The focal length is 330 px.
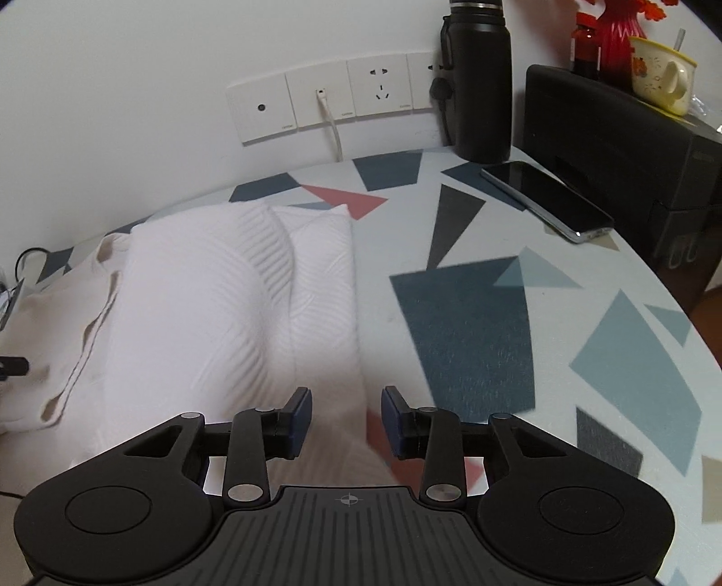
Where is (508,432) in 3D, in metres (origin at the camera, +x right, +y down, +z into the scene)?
(0.042, 0.033, 0.076)

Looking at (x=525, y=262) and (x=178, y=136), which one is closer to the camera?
(x=525, y=262)

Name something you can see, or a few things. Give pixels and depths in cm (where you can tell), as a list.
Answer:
- folded sleeve [253, 289]
- black bottle [481, 81]: 33.5 cm
- black box [632, 140]
- cup [661, 77]
- collar [104, 257]: 39.9 cm
- black phone [548, 201]: 30.5 cm

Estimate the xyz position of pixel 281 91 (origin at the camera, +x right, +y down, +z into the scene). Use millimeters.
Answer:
(-89, -302, 402)

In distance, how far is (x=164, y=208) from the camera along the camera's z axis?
0.497 meters

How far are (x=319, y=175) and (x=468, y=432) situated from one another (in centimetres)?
43.4

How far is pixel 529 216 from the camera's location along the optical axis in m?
0.312

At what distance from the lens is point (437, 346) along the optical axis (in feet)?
0.731

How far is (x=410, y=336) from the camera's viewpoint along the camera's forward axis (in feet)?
0.764

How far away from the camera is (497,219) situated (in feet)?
1.029

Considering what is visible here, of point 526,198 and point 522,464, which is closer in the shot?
point 522,464

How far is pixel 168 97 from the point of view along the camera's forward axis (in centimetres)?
37.8

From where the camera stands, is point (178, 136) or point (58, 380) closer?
point (58, 380)

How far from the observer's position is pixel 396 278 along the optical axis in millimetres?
277

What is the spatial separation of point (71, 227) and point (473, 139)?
712 mm

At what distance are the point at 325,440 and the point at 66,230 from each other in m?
0.666

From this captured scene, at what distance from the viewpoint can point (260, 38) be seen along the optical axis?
1.132 ft

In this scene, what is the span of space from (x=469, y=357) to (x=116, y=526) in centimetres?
21.0
